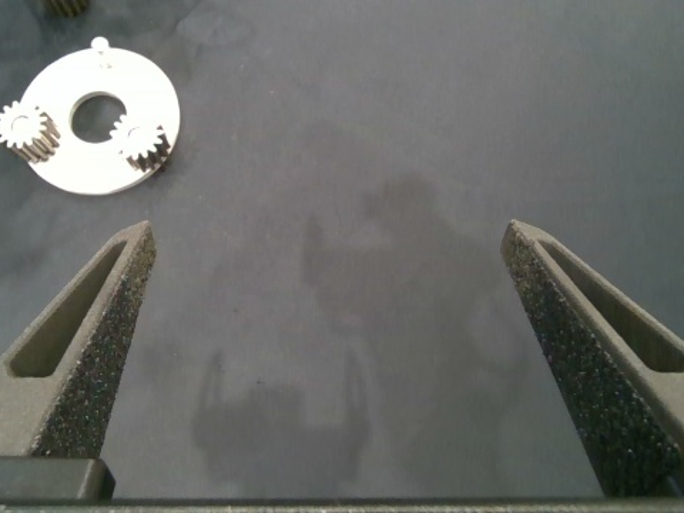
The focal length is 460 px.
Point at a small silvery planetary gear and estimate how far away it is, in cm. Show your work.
Position in the image: (27, 134)
Opposite edges: (14, 152), (40, 111)
Apparent size = sqrt((40 - 14)^2 + (152 - 111)^2) = 49 px
True size: about 3.9 cm
Distance = focal length * true size / apparent size = 460 * 3.9 / 49 = 36.6 cm
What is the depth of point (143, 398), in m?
0.35
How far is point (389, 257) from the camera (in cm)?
38.1
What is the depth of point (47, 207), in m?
0.38
